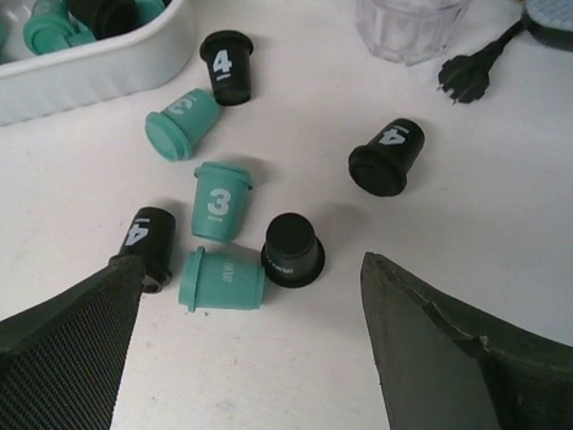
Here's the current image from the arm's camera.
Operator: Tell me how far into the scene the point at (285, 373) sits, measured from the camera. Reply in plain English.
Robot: From the lens, the point at (285, 373) is about 26.2 cm away.
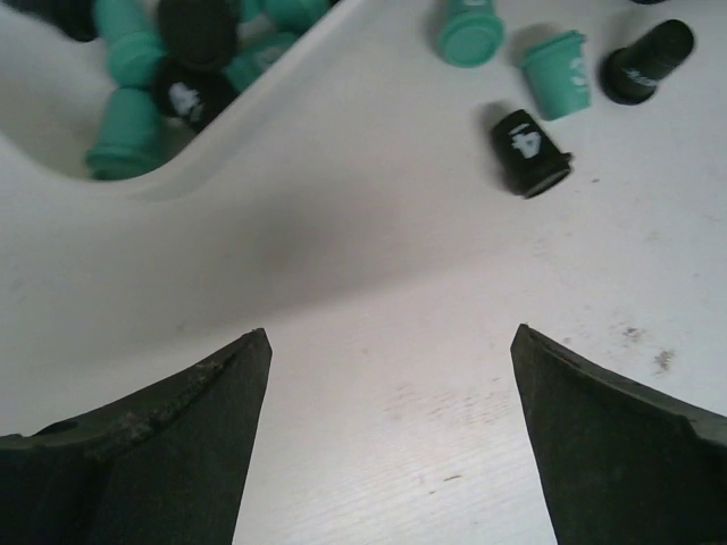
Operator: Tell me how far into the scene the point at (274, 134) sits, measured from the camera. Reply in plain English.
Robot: From the lens, the point at (274, 134) is about 24.9 cm away.
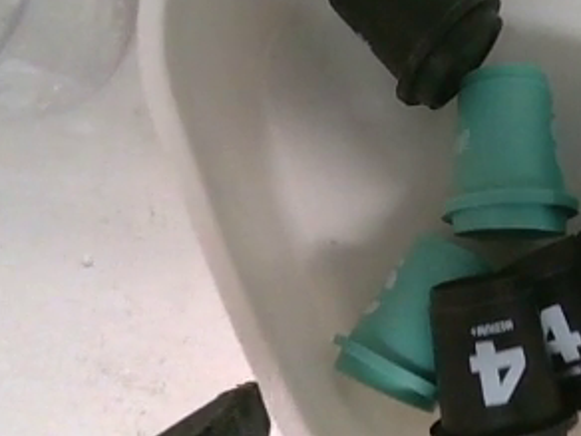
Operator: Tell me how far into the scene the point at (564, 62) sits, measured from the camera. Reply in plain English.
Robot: From the lens, the point at (564, 62) is about 22.1 cm away.
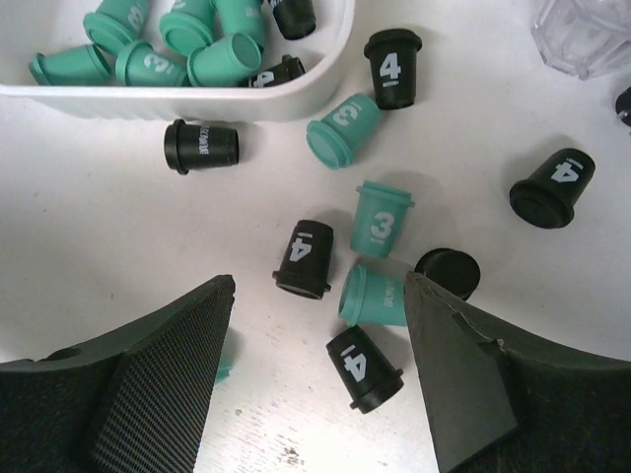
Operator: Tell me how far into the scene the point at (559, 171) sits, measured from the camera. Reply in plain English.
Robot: From the lens, the point at (559, 171) is about 21.7 cm away.
